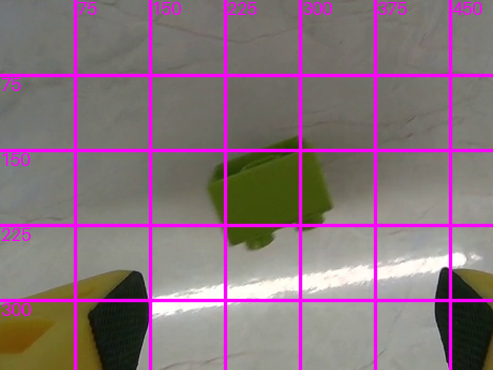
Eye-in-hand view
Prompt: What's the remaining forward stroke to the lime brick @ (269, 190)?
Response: Roughly 3.0 centimeters.

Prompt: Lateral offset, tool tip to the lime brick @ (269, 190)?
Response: Left 0.6 centimeters.

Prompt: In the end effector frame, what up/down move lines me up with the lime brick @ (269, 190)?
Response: Up 0.7 centimeters.

